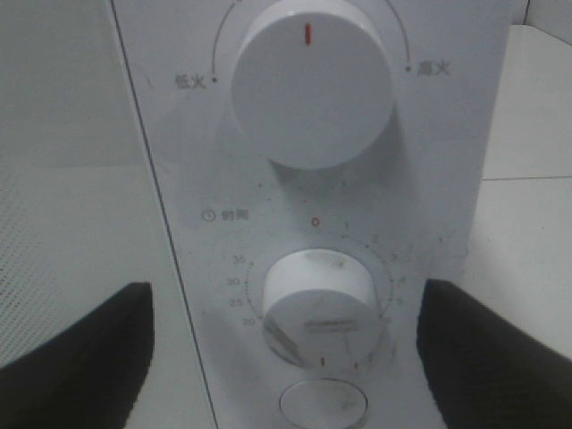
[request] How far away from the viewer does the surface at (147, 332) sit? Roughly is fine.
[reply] 0.11 metres.
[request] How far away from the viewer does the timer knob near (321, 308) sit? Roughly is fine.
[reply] 0.13 metres.
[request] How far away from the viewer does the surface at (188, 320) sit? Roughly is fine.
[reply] 0.16 metres.
